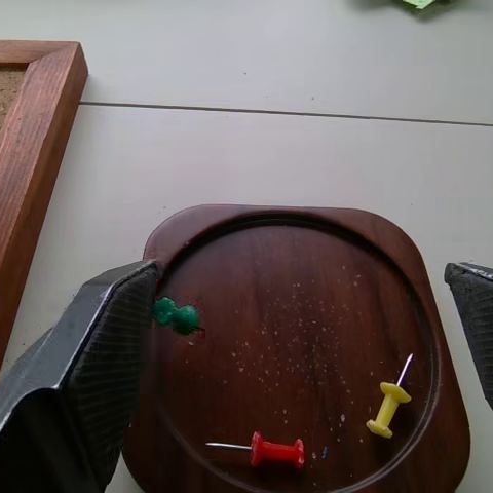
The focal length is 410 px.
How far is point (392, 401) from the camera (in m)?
0.116
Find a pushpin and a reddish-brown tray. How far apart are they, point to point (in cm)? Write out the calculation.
Pushpin: pixel (262, 451), depth ≈ 10.9 cm
Reddish-brown tray: pixel (314, 300), depth ≈ 13.7 cm
Difference across the image ≈ 4.2 cm
Depth difference = 13.7 - 10.9 = 2.8 cm
Total distance = sqrt(difference across the image^2 + depth difference^2) = sqrt(4.2^2 + 2.8^2) = 5.0 cm
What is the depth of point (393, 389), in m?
0.117
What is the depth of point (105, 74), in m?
0.203
